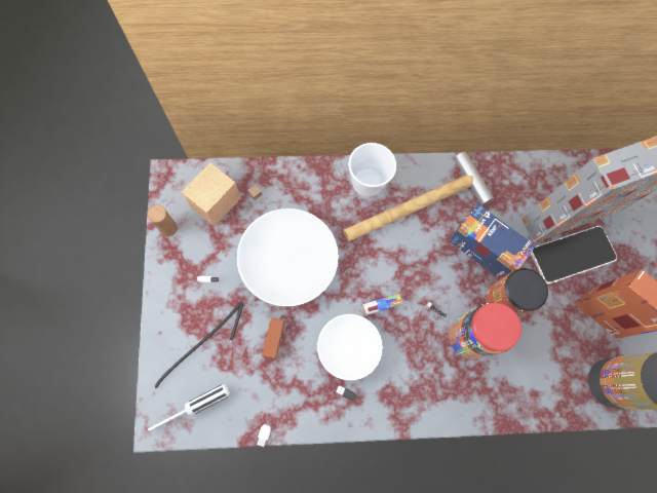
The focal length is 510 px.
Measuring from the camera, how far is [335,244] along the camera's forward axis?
94.8cm

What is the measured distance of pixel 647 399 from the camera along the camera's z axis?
2.567 ft

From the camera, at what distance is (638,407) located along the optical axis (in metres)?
0.830

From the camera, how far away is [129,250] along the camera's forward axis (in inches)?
76.66

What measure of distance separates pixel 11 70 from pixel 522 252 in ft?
7.225

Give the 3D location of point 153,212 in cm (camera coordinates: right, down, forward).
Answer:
(-30.9, -6.1, 90.7)

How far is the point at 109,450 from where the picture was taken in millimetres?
1748

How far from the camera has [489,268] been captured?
0.975 m

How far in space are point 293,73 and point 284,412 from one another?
0.668m

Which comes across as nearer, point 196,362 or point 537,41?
point 196,362

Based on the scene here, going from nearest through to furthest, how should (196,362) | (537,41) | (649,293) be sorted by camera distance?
1. (649,293)
2. (196,362)
3. (537,41)

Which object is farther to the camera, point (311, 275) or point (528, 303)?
point (311, 275)

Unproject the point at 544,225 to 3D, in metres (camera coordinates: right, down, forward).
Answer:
(0.397, -0.039, 0.945)

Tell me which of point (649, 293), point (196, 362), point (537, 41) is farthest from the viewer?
point (537, 41)

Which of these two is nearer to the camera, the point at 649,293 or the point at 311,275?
the point at 649,293

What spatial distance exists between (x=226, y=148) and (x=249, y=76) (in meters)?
0.331

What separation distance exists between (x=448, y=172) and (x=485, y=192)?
87 mm

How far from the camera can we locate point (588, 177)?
2.569 feet

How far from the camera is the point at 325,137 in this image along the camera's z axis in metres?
1.331

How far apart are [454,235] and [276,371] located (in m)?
0.410

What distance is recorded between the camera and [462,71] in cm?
108.2

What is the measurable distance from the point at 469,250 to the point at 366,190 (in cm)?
22.3

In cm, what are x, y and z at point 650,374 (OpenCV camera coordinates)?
(47.7, 19.0, 76.3)
